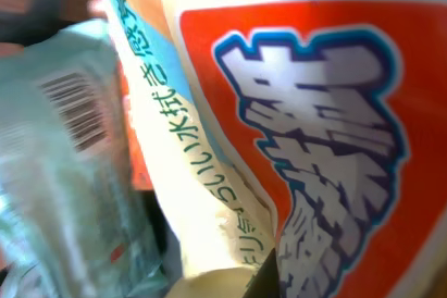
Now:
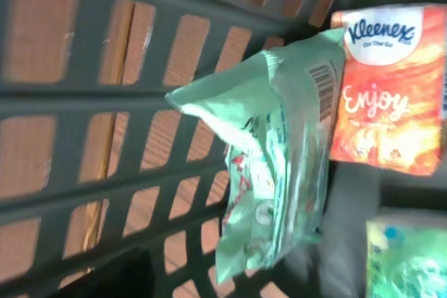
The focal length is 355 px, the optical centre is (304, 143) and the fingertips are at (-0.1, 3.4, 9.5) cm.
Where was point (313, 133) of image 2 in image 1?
[71, 168]
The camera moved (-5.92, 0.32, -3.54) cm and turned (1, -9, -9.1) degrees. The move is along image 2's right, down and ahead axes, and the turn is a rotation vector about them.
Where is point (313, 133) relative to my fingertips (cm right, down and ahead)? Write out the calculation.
Same point in image 1: (71, 168)
Lens distortion: small
With the camera's turn undone = (71, 168) rotated by (-1, 9, 9.1) degrees = (142, 142)
Parallax in x = 142 − 313 = -171 px
Pixels from centre = 142 − 304 = -162 px
Depth = (focal length × move right − pixels from centre × move ahead) ÷ parallax = (355 × (-5.92) − (-162) × (-3.54)) ÷ (-171) = (-2101.6 − 573.48) ÷ (-171) = -2675.08 ÷ (-171) = 15.6 cm
Right of the camera = (x − centre x) × depth ÷ focal length = (313 − 304) × 15.6 ÷ 355 = 0.4 cm
Down from the camera = (y − centre y) × depth ÷ focal length = (133 − 143) × 15.6 ÷ 355 = -0.4 cm
From the fingertips = (right, down, depth) − fingertips = (0.4, -0.4, 15.6) − (-0.1, 3.4, 9.5) = (0.5, -3.8, 6.1) cm
Would the fingertips close on that exact spot? no
